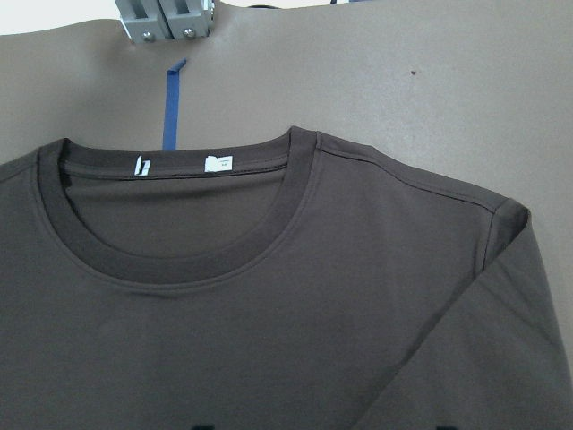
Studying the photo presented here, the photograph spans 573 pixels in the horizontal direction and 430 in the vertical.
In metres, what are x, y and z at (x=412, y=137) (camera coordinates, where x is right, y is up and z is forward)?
(0.095, 0.058, 0.315)

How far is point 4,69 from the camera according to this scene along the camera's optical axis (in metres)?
0.359

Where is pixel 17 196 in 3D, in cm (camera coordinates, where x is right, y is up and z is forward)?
(-20.7, 1.3, 31.7)

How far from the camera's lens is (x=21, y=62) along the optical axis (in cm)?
36.0

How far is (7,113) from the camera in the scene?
1.126 feet

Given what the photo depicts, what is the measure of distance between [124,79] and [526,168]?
12.82 inches

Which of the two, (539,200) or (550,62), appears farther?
(550,62)

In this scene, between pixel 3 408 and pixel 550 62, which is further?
pixel 550 62

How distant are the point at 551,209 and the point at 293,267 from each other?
18.7 cm

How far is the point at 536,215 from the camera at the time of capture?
11.44 inches

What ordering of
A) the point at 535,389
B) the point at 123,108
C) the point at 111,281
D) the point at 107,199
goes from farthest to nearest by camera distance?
the point at 123,108
the point at 107,199
the point at 111,281
the point at 535,389

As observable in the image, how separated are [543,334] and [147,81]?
347 mm

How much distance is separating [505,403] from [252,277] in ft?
0.582

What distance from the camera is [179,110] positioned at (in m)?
0.335

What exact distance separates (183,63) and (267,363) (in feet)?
0.818

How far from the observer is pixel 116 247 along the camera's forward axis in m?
0.299

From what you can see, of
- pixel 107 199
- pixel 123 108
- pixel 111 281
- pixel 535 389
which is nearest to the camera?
pixel 535 389

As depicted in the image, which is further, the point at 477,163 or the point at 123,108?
the point at 123,108

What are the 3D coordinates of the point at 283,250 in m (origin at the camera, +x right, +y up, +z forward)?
(-0.003, -0.026, 0.292)

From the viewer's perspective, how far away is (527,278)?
27.7cm

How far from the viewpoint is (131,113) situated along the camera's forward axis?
33.6 centimetres

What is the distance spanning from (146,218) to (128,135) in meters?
0.073

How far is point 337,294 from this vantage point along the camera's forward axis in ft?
0.920
